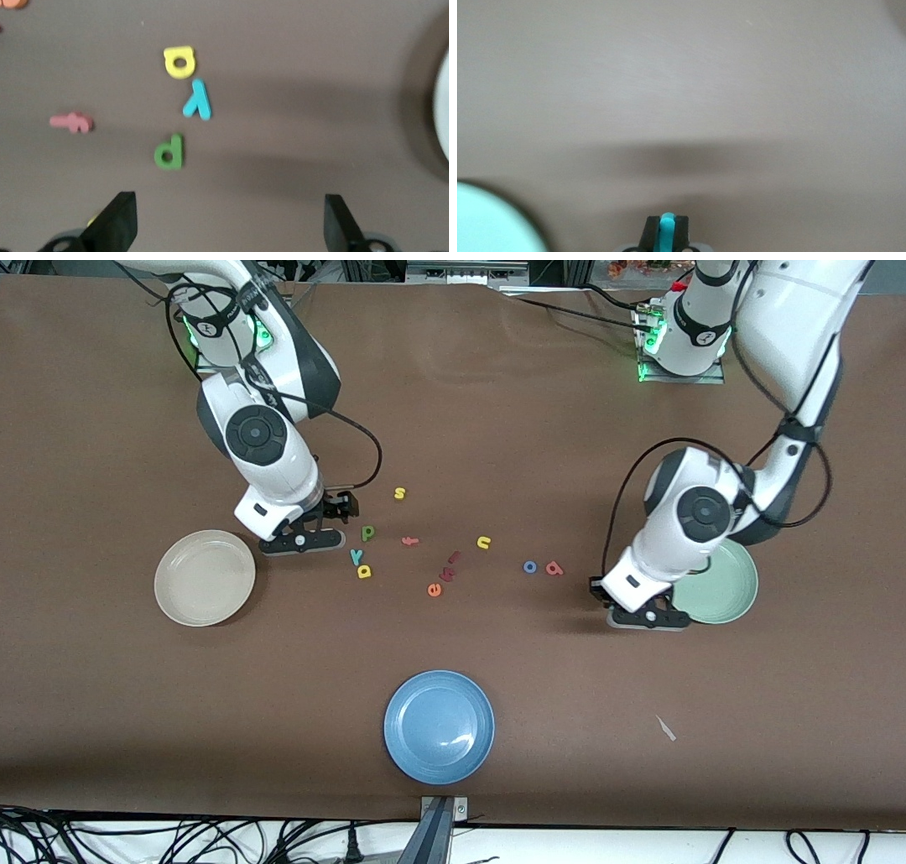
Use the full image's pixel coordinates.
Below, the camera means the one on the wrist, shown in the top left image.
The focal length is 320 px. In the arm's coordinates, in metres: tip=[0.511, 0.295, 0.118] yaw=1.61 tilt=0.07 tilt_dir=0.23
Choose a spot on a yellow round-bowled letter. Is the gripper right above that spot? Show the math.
Yellow round-bowled letter: at (179, 60)
Where the gripper would land: (238, 124)
Error right in the picture ≈ -0.050 m
Error up in the picture ≈ 0.059 m
Picture right, in the arm's axes = (cos(yaw), sin(yaw)) = (cos(1.61), sin(1.61)) = (-0.039, 0.999)
Picture up, in the arm's axes = (-sin(yaw), cos(yaw)) = (-0.999, -0.039)
Move = error right * picture right + error up * picture up = -0.050 * (-0.039, 0.999) + 0.059 * (-0.999, -0.039) = (-0.057, -0.052) m
Target = tip + move = (0.511, 0.295) + (-0.057, -0.052) = (0.454, 0.243) m
Distance to move = sqrt((-0.057)^2 + (-0.052)^2) = 0.077 m
Lined up (within 0.02 m)? 0.077 >= 0.02, so no
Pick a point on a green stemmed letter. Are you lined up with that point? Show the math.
Green stemmed letter: at (169, 151)
Where the gripper would land: (238, 124)
Error right in the picture ≈ -0.063 m
Error up in the picture ≈ -0.023 m
Picture right, in the arm's axes = (cos(yaw), sin(yaw)) = (cos(1.61), sin(1.61)) = (-0.039, 0.999)
Picture up, in the arm's axes = (-sin(yaw), cos(yaw)) = (-0.999, -0.039)
Move = error right * picture right + error up * picture up = -0.063 * (-0.039, 0.999) + (-0.023) * (-0.999, -0.039) = (0.025, -0.062) m
Target = tip + move = (0.511, 0.295) + (0.025, -0.062) = (0.536, 0.233) m
Distance to move = sqrt(0.025^2 + (-0.062)^2) = 0.067 m
Lined up (within 0.02 m)? 0.067 >= 0.02, so no
